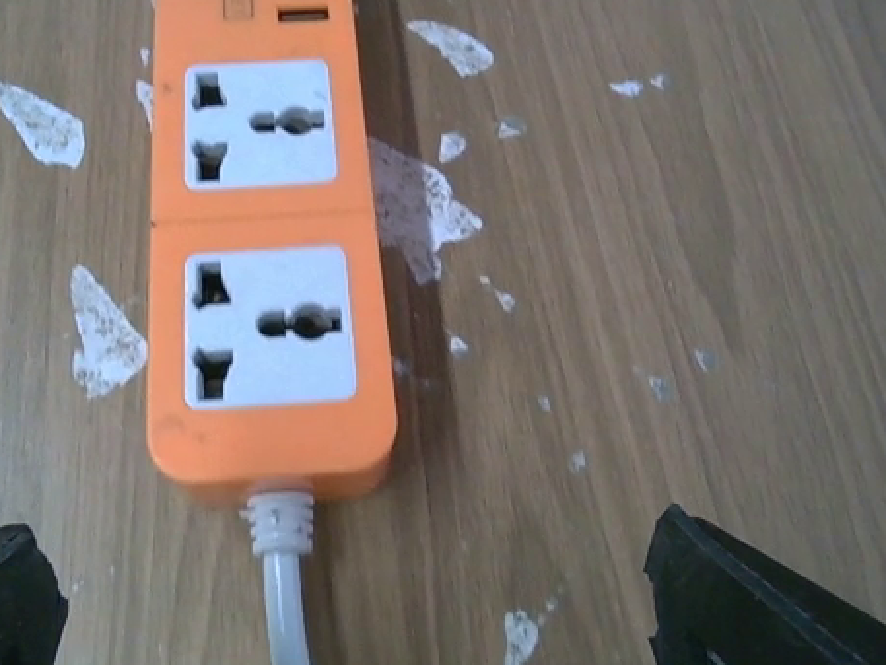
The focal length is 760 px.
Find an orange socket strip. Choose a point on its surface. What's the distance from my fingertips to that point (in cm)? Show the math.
Where the fingertips would meet: pixel (354, 565), depth ≈ 9.6 cm
Orange socket strip: pixel (272, 384), depth ≈ 15.1 cm
Forward = object depth - fingertip depth = 15.1 - 9.6 = 5.5 cm
Right of the fingertips ≈ -1.6 cm
Down from the fingertips ≈ -1.7 cm
Straight-line distance = sqrt(forward^2 + right^2 + down^2) = sqrt(5.5^2 + (-1.6)^2 + (-1.7)^2) = 6.0 cm
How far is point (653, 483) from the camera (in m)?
0.177
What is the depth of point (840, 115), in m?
0.224
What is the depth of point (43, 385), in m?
0.178
